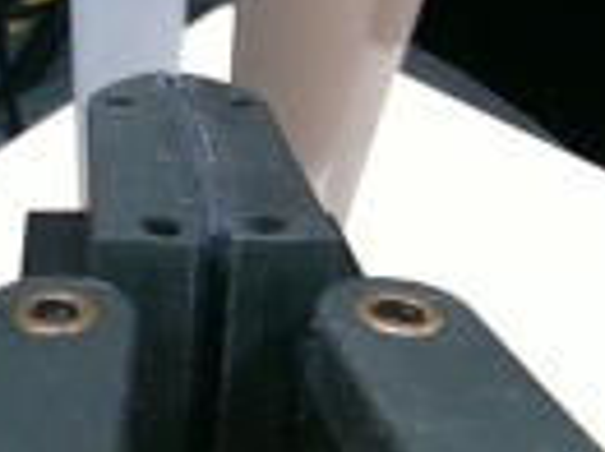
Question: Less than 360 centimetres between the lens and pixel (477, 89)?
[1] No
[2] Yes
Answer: 2

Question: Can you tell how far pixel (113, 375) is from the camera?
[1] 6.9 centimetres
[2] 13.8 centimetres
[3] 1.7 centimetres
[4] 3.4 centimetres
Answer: 1

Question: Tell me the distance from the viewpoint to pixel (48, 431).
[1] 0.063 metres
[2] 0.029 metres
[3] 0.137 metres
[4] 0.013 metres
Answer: 1

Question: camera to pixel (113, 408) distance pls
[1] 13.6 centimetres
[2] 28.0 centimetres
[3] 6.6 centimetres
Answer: 3

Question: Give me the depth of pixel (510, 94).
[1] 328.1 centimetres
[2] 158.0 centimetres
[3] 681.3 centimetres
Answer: 2

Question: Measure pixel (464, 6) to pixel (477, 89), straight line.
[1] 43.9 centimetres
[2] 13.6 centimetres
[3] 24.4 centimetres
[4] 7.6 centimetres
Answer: 2

